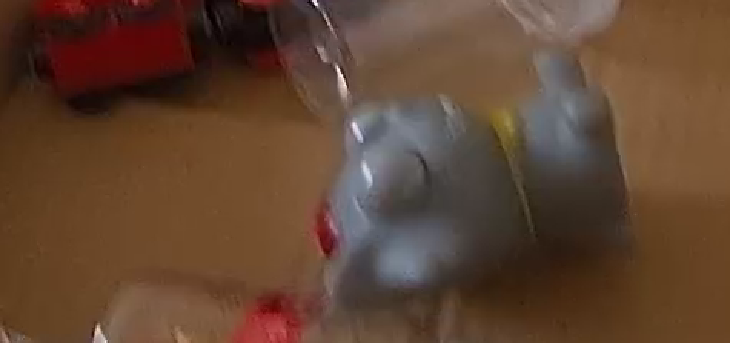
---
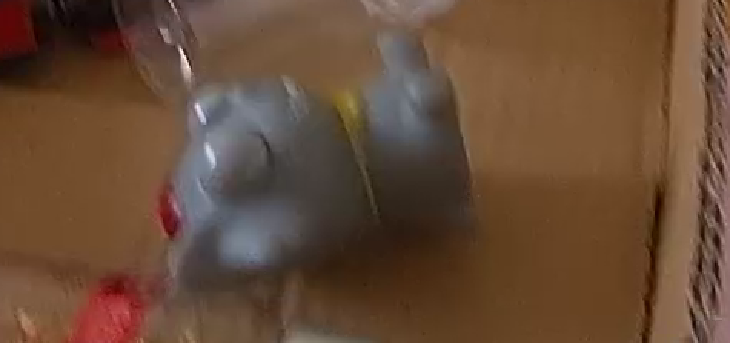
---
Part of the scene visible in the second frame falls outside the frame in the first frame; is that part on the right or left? Right
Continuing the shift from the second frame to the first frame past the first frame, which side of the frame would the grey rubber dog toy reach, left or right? Right
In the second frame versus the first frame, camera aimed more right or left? Right
